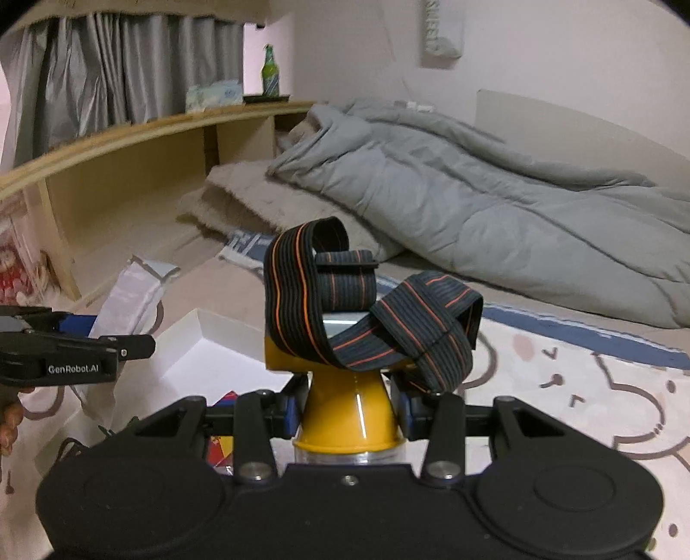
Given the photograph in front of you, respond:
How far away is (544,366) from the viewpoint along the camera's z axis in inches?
14.80

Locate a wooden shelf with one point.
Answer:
(142, 129)

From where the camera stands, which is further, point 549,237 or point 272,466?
point 549,237

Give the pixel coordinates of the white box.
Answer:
(224, 336)

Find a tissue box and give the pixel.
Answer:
[214,94]

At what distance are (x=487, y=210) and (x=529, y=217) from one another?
94 millimetres

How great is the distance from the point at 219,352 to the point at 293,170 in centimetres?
36.7

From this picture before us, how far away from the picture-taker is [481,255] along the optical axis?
57.2 centimetres

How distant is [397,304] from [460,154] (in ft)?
2.410

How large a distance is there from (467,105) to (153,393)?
1.137 m

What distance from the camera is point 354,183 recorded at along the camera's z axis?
58.1cm

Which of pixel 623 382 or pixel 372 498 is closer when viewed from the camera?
pixel 372 498

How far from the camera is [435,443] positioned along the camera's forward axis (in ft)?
0.218

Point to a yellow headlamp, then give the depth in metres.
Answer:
(352, 413), 0.105 metres

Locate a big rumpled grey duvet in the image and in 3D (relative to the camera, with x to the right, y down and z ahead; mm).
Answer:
(495, 202), at (309, -212, 623)

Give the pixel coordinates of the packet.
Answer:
(129, 297)

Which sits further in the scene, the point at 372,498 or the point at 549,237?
the point at 549,237

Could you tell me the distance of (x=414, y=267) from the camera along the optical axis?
65.9cm

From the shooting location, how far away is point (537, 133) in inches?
31.86

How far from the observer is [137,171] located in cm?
70.9

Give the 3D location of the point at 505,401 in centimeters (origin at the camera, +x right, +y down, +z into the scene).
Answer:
(4.6, 3.0, 8.5)

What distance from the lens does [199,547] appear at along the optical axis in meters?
0.034

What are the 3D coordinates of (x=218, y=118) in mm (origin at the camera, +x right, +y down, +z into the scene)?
(-331, -452, 657)
